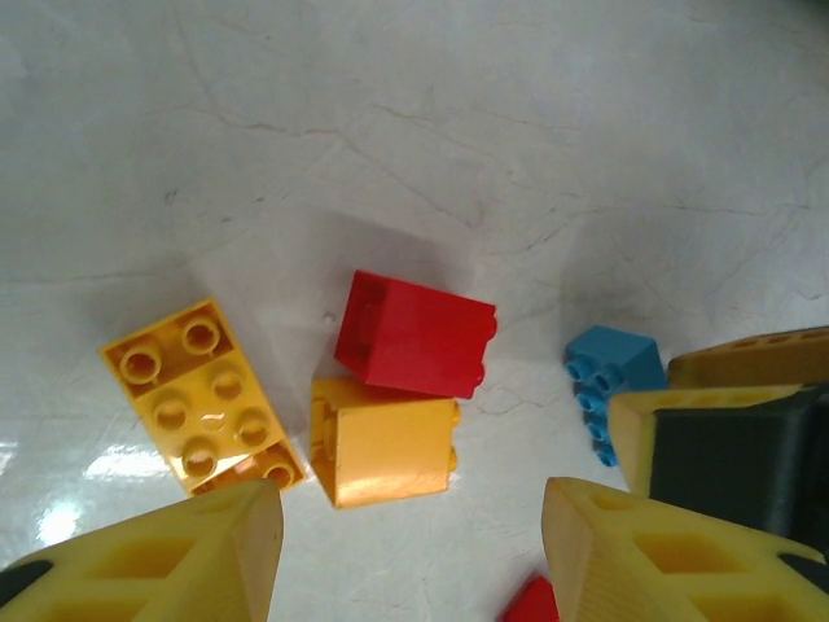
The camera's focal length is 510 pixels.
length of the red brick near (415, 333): 1.9 inches
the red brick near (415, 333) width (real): 1.2 inches
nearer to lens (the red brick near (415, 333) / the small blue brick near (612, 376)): the red brick
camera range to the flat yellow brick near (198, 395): 5.5 inches
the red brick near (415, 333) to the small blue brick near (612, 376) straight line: 3.5 inches
